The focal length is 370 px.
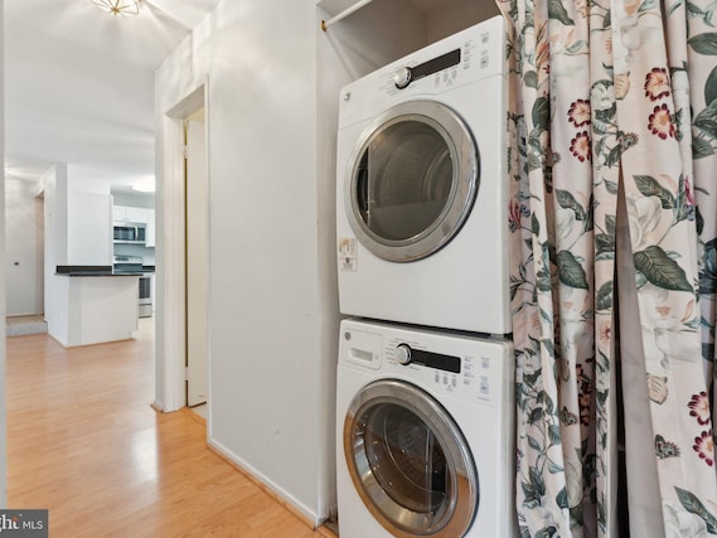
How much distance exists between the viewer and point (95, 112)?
3.44 m

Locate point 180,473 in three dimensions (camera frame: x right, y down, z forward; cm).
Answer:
(-91, 105, 189)

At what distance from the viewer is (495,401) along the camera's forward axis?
95cm

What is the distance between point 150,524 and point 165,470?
1.37 feet

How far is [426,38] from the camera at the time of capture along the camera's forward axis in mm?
1978

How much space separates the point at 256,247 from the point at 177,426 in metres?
1.46

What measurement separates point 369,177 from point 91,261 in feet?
18.7

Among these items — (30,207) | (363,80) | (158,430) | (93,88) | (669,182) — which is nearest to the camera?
(669,182)

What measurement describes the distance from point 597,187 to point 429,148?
1.57ft

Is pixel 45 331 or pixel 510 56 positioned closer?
pixel 510 56

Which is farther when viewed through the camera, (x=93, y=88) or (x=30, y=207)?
(x=30, y=207)

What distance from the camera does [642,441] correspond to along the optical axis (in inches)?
33.5

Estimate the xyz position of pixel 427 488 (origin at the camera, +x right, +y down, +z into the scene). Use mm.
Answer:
(218, 688, 1144)

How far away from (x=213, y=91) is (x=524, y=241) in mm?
1938

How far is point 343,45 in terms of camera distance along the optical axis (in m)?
1.56

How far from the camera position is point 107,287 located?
485 centimetres

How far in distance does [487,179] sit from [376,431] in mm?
902

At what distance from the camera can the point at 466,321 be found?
103 cm

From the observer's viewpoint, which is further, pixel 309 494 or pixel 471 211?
pixel 309 494

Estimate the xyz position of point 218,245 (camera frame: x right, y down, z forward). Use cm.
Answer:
(-79, -14, 208)

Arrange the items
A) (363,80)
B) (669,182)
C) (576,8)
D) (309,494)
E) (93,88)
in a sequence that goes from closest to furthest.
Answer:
(669,182) → (576,8) → (363,80) → (309,494) → (93,88)

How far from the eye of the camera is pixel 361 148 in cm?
127

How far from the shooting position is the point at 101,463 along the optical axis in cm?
198
